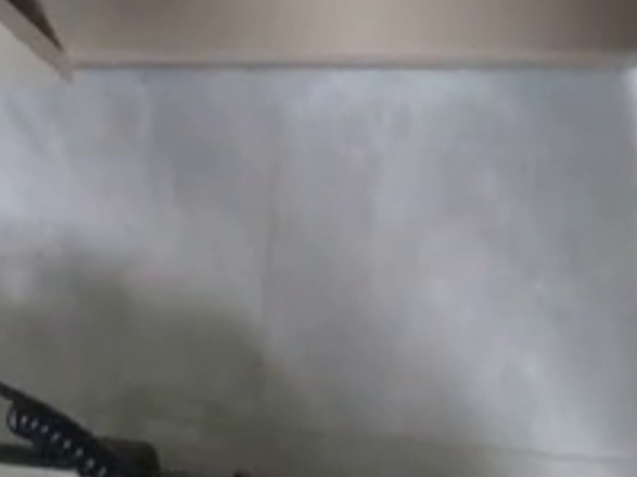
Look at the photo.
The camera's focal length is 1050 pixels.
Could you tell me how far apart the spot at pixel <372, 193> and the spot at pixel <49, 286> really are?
About 25.7 cm apart.
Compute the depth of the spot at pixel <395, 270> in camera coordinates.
I'd say 77.6 cm.
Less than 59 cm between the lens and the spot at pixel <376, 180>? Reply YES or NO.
NO.
